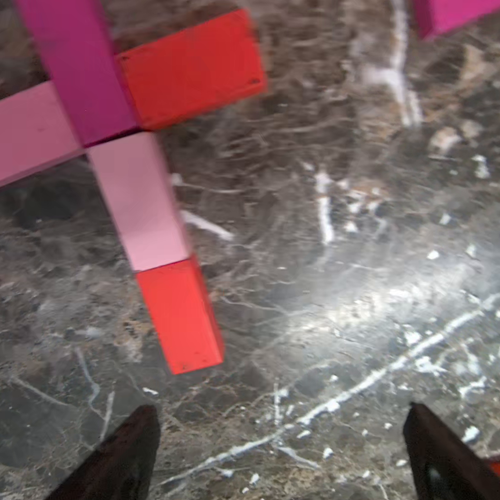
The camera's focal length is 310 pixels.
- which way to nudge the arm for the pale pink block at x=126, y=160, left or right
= left
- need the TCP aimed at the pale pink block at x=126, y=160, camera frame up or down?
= up
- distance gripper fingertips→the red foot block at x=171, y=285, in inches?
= 3.7
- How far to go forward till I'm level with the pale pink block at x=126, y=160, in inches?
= 3.4
